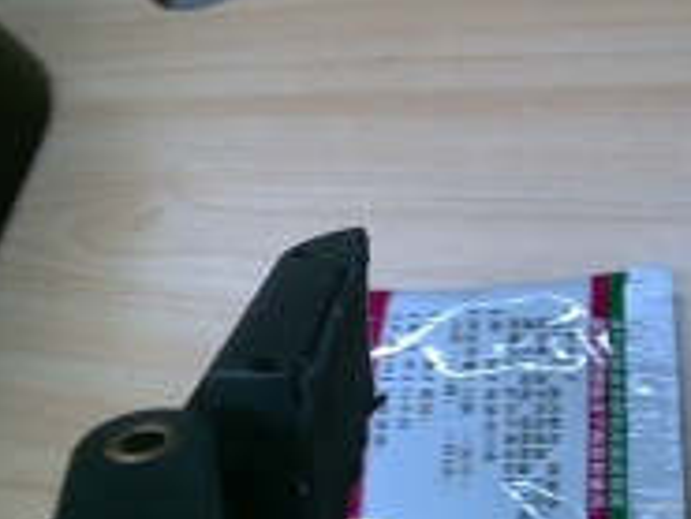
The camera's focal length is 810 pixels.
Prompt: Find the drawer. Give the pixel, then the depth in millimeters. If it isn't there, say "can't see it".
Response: can't see it

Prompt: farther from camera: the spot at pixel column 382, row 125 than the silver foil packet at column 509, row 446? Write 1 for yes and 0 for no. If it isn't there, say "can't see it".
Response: 1

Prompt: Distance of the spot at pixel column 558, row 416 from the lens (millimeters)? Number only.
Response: 154

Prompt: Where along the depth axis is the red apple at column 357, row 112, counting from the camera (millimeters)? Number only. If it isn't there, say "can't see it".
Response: can't see it

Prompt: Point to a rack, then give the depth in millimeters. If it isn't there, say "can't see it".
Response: can't see it

